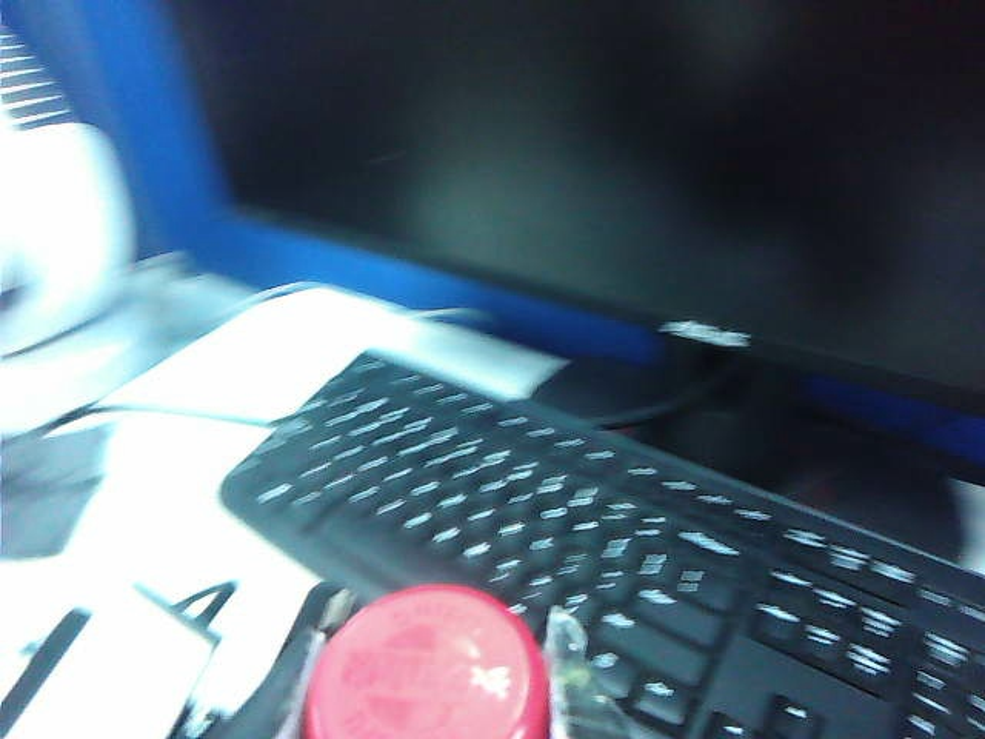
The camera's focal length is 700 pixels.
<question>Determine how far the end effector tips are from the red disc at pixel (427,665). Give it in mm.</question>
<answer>8</answer>
